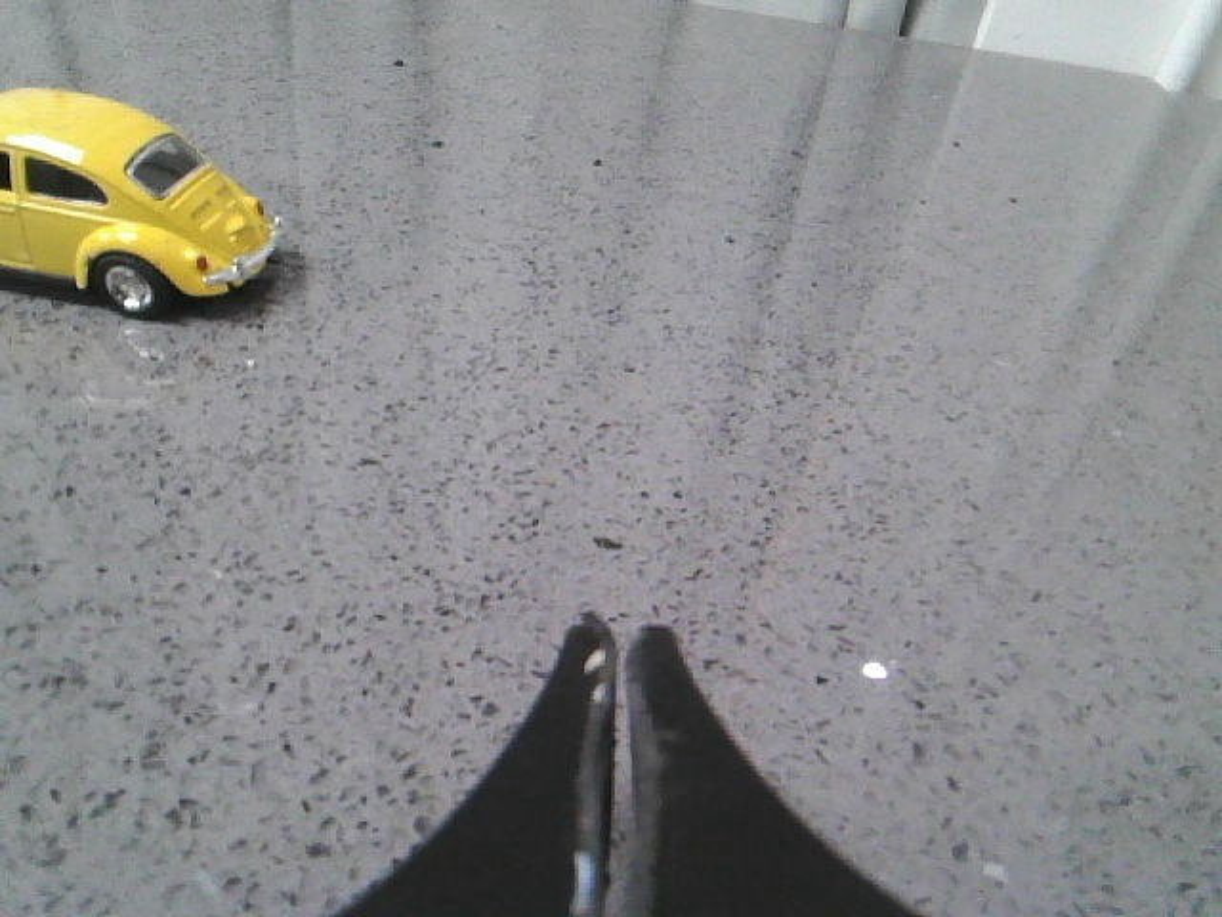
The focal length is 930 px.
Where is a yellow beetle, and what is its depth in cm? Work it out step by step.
Location: (111, 205)
Endpoints: (93, 287), (156, 121)
Span in pixels = sqrt((156 - 93)**2 + (287 - 121)**2) = 178 px
True span ~ 4.7 cm
Distance = focal length * true span / span in pixels = 930 * 4.7 / 178 = 24.6 cm
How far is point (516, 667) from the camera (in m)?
0.181
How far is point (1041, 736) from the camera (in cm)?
18.5
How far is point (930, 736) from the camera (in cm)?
18.1
